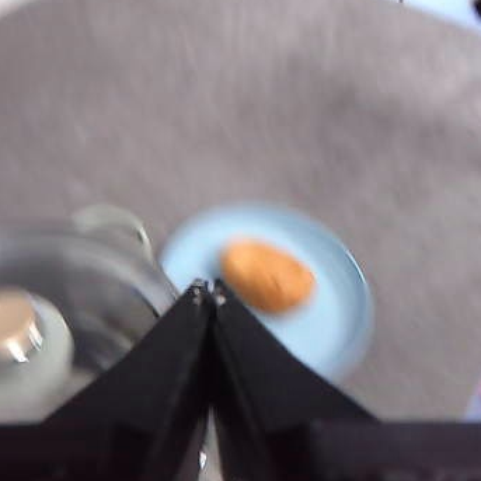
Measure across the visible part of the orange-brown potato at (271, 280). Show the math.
Real span ≈ 8.9 cm
Edge pixels: (220, 255), (307, 298)
Span in pixels = √((307 − 220)² + (298 − 255)²) = 97 px
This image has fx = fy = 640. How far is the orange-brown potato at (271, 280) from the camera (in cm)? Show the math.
Depth = focal length × real span / span in pixels = 640 × 8.9 / 97 = 58.7 cm
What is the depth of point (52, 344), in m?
0.405
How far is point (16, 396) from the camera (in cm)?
38.2
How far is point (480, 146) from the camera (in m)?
0.792
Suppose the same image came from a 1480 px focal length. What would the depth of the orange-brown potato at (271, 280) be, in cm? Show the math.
Depth = focal length × real span / span in pixels = 1480 × 8.9 / 97 = 135.8 cm
